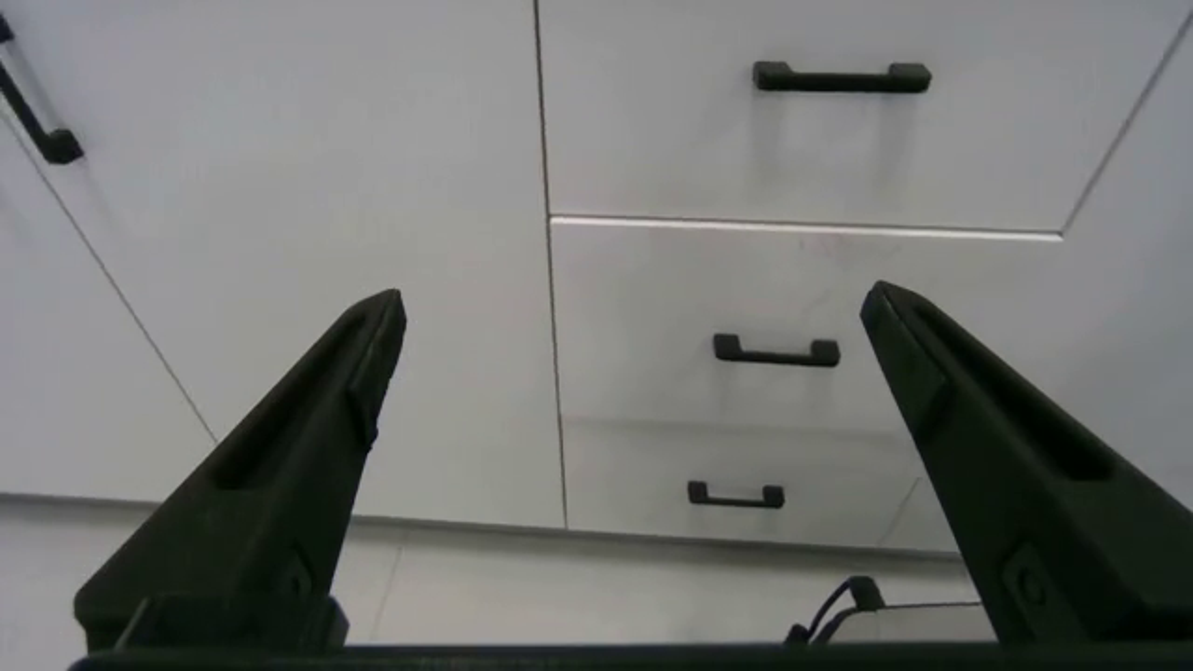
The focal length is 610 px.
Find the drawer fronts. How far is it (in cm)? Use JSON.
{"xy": [802, 112], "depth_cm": 38.8}
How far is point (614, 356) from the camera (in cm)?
51.9
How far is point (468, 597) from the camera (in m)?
0.725
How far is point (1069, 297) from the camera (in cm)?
46.7
